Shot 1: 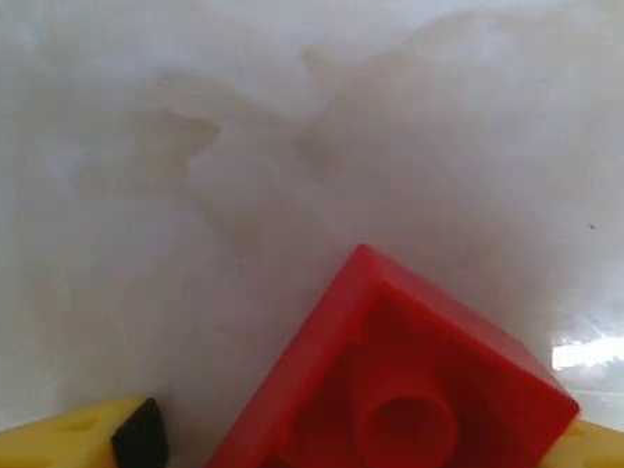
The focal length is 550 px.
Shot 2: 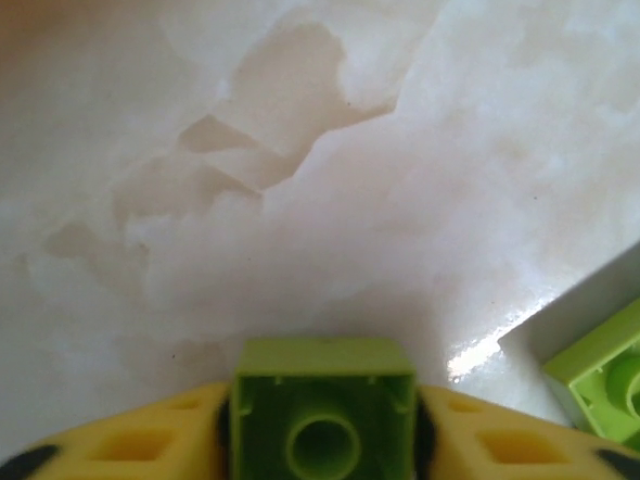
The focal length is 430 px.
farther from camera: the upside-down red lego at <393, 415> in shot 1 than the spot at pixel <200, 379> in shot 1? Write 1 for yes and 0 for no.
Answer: 0
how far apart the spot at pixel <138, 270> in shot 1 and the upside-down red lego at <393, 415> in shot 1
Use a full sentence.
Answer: The distance from the spot at pixel <138, 270> in shot 1 to the upside-down red lego at <393, 415> in shot 1 is 1.8 in.
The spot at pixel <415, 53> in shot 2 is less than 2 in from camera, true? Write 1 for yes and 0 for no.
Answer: 0
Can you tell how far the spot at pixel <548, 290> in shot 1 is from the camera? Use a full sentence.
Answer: The camera is separated from the spot at pixel <548, 290> in shot 1 by 3.5 in.
